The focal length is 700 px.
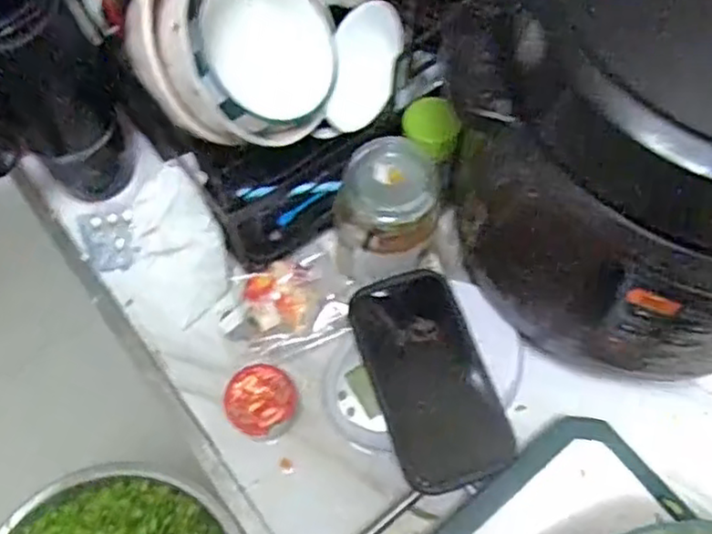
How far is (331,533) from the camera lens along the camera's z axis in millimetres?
513

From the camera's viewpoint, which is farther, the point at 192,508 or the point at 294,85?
the point at 192,508

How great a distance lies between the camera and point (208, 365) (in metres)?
0.556

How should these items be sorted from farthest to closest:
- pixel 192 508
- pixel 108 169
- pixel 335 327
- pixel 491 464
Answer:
pixel 192 508 → pixel 108 169 → pixel 335 327 → pixel 491 464

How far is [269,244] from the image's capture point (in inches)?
23.29

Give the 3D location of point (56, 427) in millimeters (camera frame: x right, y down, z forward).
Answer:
(-630, 338, 1466)

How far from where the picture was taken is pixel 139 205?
58.4 centimetres

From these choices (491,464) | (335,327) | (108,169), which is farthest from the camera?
(108,169)

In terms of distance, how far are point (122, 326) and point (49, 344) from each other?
3.355ft

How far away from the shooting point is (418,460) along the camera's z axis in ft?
1.619

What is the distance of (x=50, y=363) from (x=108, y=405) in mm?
151

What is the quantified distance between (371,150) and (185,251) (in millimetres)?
175

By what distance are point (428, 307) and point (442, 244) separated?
66 millimetres

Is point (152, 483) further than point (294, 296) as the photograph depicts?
Yes

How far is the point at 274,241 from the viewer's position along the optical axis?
1.952 ft

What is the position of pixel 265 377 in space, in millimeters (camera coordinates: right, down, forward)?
(-67, 82, 516)

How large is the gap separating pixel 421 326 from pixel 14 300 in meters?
1.208

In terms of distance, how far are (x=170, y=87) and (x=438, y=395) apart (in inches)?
11.49

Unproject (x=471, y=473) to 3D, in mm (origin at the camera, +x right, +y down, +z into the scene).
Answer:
(82, 146, 495)

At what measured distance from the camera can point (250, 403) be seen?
0.512m

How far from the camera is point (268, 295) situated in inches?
21.86

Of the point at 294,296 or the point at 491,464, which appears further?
the point at 294,296

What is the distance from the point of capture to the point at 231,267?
580 millimetres
